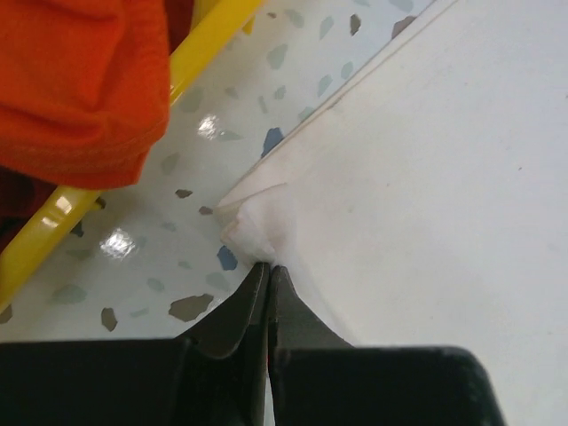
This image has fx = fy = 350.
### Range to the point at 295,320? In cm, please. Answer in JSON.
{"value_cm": 8.7}

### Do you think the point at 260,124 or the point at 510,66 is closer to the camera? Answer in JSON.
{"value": "point at 260,124"}

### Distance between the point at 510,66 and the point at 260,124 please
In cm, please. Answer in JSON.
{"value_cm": 18.4}

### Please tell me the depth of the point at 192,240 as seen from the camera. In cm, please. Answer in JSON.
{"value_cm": 20.3}

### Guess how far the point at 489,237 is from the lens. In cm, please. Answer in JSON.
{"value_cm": 24.9}

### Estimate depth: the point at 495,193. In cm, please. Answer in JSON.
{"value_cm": 24.7}

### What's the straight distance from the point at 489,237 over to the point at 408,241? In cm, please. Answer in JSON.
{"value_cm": 6.6}

